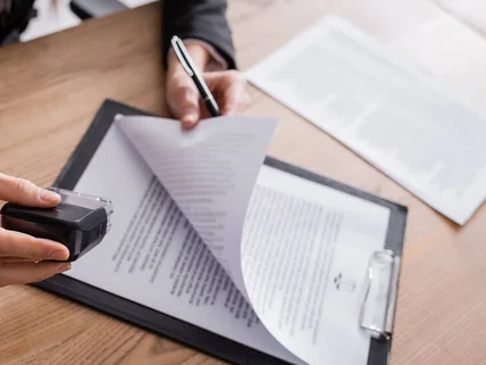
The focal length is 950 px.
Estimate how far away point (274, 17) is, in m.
0.976
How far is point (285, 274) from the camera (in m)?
0.760
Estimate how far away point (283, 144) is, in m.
0.859
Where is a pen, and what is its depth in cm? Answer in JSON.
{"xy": [194, 75], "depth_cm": 81.2}
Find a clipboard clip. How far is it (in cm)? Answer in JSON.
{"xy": [380, 293], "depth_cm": 76.7}
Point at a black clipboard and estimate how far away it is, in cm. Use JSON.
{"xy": [219, 342], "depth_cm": 71.9}
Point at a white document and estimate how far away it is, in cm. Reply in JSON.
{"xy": [233, 240], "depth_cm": 73.1}
